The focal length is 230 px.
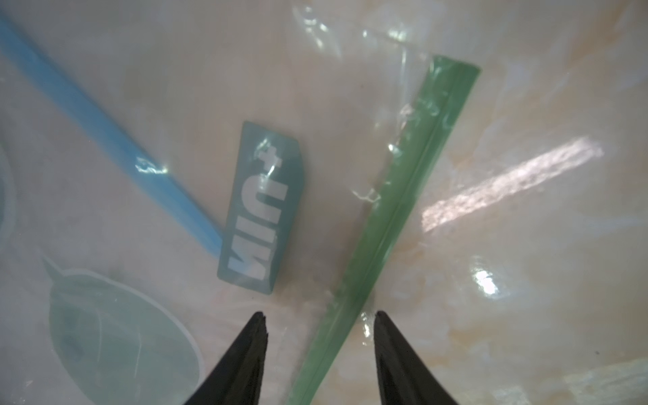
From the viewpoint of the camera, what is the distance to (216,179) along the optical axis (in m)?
0.085

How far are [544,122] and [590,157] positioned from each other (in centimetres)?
1.7

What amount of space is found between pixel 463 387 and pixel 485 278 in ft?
0.195

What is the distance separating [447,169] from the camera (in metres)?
0.071

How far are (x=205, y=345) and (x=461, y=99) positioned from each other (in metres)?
0.150

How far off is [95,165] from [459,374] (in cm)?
17.6

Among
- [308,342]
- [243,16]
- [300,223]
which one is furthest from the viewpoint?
[308,342]

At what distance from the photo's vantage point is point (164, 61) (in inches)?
2.86

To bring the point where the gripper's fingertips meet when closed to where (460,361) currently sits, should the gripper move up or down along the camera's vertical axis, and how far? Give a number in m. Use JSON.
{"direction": "down", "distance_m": 0.017}

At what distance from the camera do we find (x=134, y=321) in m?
0.119

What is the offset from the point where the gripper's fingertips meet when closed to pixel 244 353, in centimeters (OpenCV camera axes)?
(-2.4, -0.4, -2.3)

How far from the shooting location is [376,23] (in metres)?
0.061

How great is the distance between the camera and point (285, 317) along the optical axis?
4.16 inches

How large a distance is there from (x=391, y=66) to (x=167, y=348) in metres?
0.163

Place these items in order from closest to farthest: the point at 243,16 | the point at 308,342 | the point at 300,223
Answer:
the point at 243,16 → the point at 300,223 → the point at 308,342

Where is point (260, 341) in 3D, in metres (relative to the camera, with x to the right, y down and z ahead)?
(-0.023, 0.052, 0.087)

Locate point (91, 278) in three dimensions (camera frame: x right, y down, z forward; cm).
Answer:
(-11.3, 3.7, 11.1)

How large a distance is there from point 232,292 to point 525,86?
0.126 m

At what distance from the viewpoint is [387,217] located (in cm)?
8.0

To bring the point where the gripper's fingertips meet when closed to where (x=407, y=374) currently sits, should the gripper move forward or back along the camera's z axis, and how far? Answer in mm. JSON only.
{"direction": "back", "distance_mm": 31}

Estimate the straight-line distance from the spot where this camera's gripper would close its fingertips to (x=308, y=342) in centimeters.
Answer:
2.2

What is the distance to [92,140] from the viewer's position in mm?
87

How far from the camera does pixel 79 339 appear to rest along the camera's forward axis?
0.433 feet

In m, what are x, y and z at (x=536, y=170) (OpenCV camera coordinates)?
(0.064, -0.008, 0.068)

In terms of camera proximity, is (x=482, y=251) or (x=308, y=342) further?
(x=308, y=342)

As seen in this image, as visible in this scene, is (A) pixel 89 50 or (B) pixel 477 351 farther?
(B) pixel 477 351
